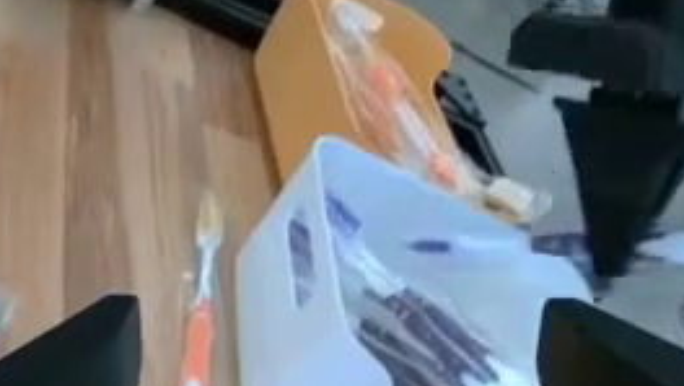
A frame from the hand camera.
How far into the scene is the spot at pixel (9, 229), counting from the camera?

approximately 14.0 in

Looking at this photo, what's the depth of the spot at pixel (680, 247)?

approximately 14.5 in

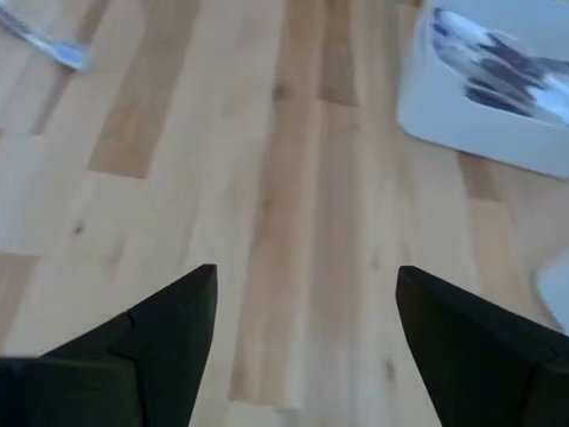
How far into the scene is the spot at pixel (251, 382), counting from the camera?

approximately 9.3 in

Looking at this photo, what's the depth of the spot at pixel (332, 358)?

approximately 9.9 in

